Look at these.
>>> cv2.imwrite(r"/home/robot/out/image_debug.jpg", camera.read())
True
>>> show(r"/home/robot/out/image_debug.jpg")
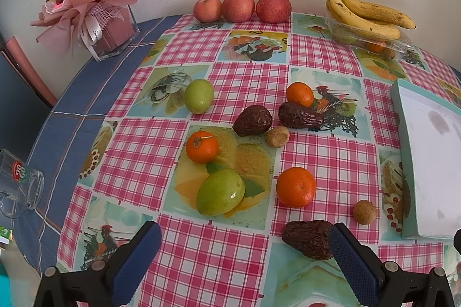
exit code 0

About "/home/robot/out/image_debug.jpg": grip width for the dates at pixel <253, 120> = 1.7 inches
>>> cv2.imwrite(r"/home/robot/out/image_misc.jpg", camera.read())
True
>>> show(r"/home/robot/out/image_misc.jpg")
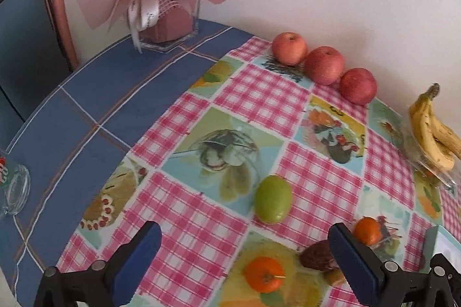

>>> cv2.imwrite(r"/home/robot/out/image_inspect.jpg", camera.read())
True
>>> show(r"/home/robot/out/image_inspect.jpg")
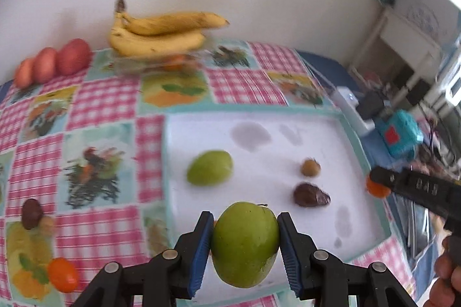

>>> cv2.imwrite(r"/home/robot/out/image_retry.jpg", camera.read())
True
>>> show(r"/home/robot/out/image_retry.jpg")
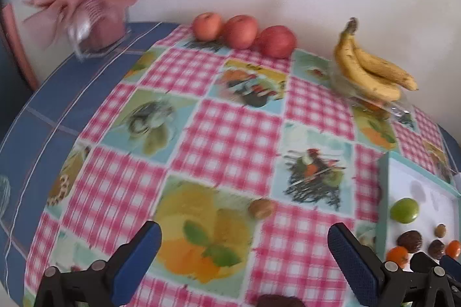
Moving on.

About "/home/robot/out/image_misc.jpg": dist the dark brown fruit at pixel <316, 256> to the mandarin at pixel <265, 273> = 2.2 inches
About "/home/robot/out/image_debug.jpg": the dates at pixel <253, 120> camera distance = 8.3 inches
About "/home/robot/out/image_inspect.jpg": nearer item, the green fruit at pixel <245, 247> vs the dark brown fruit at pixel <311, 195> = the green fruit
